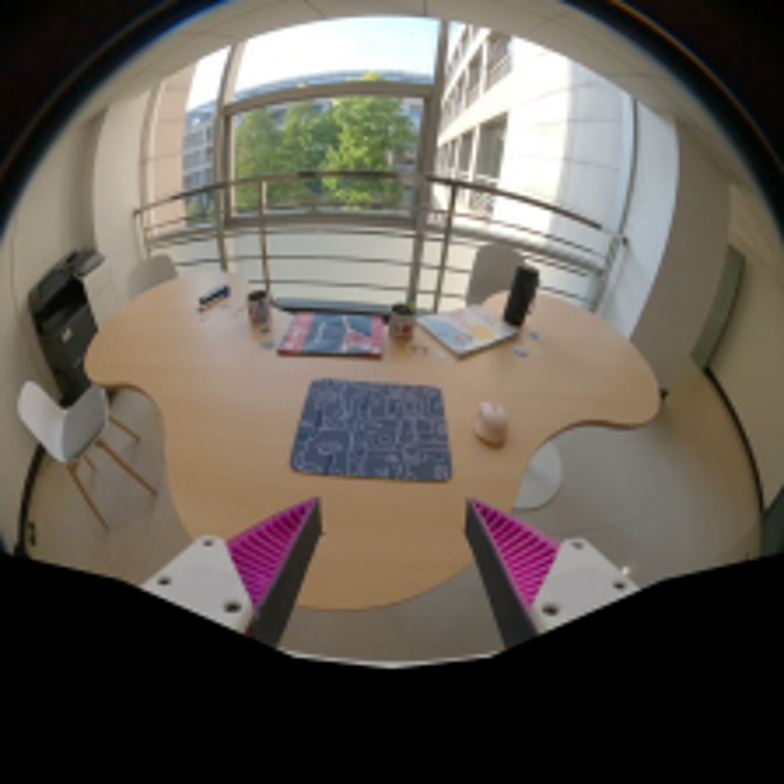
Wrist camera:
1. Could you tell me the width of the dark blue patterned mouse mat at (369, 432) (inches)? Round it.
About 12 inches.
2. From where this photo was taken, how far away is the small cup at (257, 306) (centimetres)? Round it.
84 centimetres from the camera.
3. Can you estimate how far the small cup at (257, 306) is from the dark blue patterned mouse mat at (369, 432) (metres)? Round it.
Roughly 0.55 metres.
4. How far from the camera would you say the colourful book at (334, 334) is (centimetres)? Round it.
Maybe 85 centimetres.
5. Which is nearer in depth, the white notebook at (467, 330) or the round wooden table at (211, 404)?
The round wooden table is closest.
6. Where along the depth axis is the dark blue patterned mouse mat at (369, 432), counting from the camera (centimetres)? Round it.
It's about 61 centimetres away.
